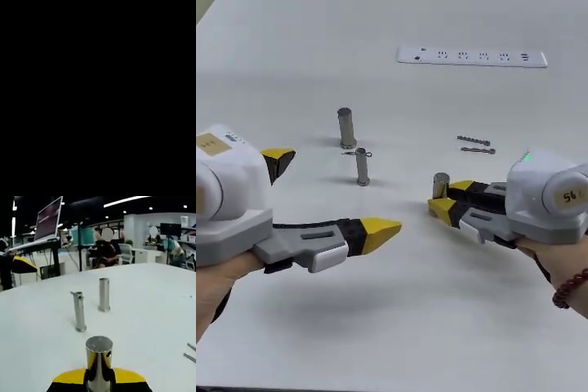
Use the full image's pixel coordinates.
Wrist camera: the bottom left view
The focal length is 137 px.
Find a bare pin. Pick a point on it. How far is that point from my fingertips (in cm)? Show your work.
Where the fingertips would meet: pixel (96, 370), depth ≈ 12.5 cm
Bare pin: pixel (104, 294), depth ≈ 25.9 cm
Forward = object depth − fingertip depth = 25.9 − 12.5 = 13.4 cm
Right of the fingertips ≈ 2.0 cm
Down from the fingertips ≈ -8.7 cm
Total distance = √(forward² + right² + down²) = √(13.4² + 2.0² + (-8.7)²) = 16.1 cm
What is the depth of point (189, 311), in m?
0.255
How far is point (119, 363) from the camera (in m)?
0.153
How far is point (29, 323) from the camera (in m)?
0.242
